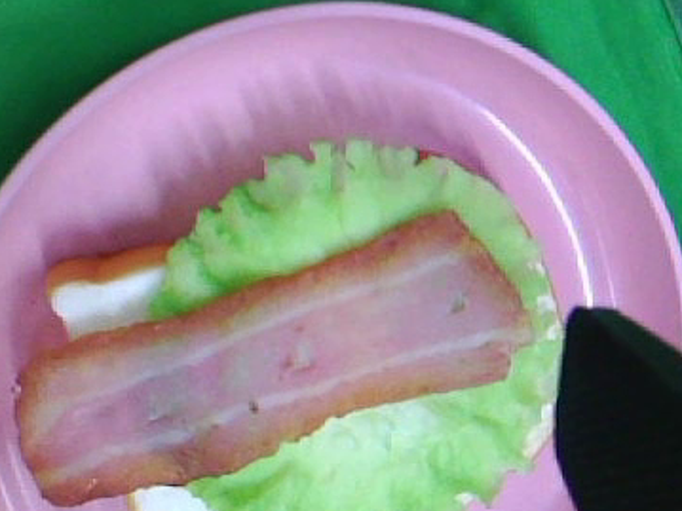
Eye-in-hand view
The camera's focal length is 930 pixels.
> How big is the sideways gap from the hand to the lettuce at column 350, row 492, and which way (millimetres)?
right 26 millimetres
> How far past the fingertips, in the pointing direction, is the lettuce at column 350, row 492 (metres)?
0.104 metres
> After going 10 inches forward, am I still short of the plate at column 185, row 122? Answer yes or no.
no
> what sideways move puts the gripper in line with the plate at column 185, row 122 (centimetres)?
left 1.8 centimetres
